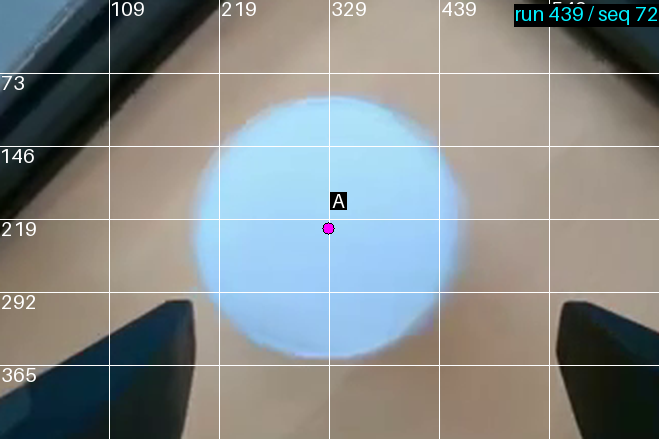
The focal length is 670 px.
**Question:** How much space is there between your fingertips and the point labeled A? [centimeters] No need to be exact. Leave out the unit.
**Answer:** 2

